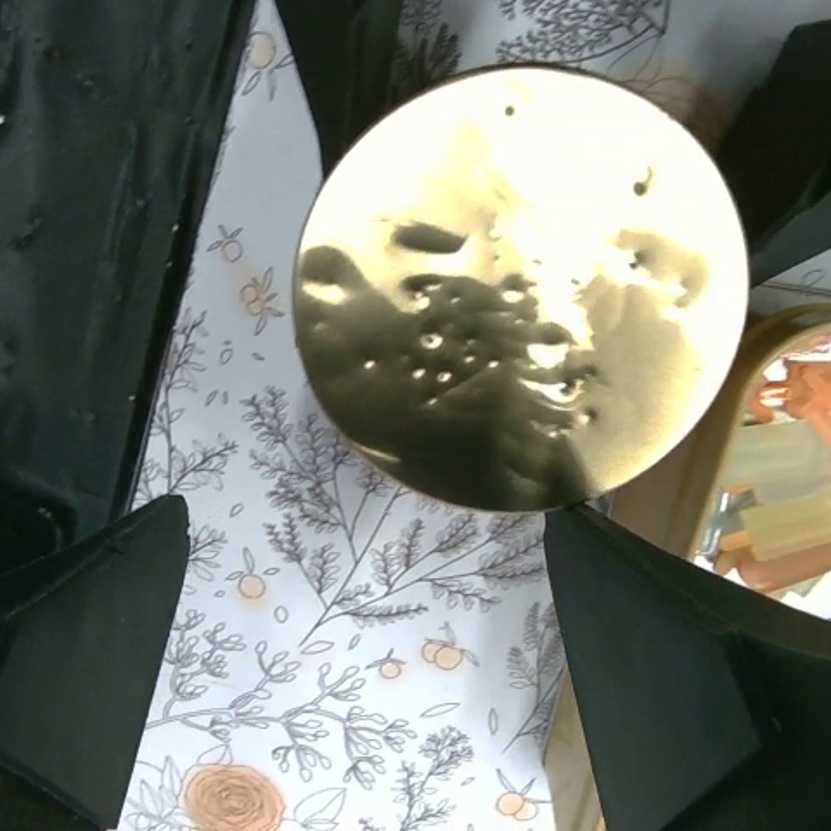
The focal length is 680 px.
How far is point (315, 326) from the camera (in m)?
0.13
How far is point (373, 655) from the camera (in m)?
0.23
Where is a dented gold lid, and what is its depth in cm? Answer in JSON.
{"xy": [521, 277], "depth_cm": 11.9}
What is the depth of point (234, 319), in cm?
19.8
